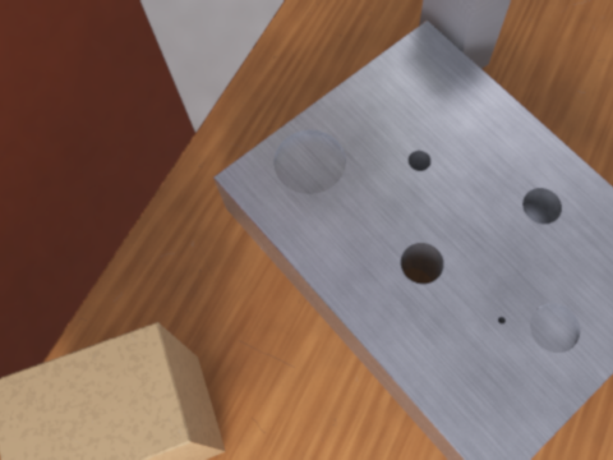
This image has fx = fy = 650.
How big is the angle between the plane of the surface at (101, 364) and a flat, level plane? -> about 0 deg
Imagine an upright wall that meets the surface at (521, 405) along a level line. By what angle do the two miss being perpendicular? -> about 0 deg
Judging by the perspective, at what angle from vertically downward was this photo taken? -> about 22 deg
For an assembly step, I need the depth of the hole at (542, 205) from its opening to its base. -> about 2.1 centimeters
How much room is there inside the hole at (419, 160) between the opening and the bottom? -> about 1.9 centimeters
